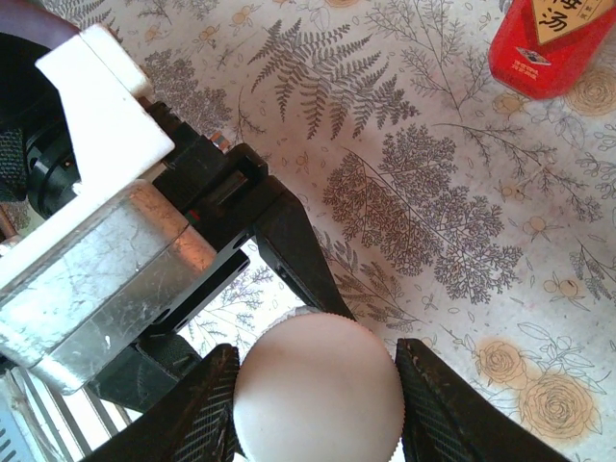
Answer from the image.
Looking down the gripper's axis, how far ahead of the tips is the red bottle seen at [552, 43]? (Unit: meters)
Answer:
About 0.174 meters
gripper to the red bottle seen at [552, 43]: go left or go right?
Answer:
Right
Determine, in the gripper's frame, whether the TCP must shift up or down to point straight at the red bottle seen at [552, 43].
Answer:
Up
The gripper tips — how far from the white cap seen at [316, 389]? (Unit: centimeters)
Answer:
About 1.3 centimeters
